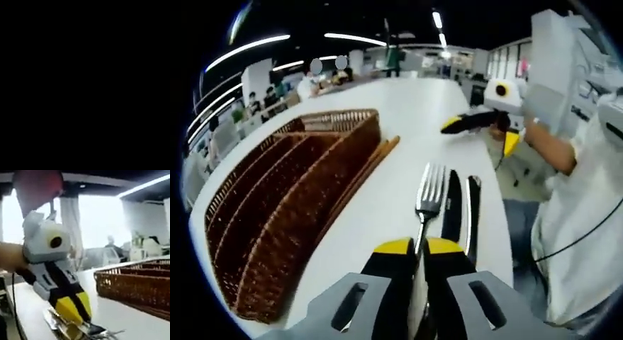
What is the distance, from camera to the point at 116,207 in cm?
516.3

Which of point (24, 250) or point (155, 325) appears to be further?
point (24, 250)

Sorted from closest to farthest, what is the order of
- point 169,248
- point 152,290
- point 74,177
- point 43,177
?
point 152,290, point 43,177, point 169,248, point 74,177

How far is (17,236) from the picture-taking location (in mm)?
4018

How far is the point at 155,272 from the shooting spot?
1.186 feet

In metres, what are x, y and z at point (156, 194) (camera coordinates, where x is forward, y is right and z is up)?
(5.292, 2.227, 2.015)

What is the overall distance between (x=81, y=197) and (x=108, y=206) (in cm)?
81.6

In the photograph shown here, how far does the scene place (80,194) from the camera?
485.2 cm

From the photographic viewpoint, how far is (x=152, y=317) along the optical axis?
0.236m

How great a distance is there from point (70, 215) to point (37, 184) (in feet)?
12.000

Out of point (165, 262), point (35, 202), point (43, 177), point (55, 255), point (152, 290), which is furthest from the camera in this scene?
point (35, 202)

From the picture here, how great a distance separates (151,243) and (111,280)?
3489 millimetres

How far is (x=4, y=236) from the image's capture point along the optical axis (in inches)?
156.34

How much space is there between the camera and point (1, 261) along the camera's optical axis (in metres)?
0.333

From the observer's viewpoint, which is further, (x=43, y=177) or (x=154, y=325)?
(x=43, y=177)

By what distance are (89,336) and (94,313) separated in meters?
0.091

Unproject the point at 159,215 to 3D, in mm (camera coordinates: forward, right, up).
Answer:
(5642, 2446, 1376)

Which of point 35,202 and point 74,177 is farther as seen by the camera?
point 74,177

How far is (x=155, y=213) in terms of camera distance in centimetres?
560.4

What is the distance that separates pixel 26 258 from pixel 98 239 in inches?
178.28

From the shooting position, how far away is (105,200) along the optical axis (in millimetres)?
5080

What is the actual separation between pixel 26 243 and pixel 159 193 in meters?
5.867

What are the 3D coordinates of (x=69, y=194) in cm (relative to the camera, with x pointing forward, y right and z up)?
(471.5, -45.0, 163.9)
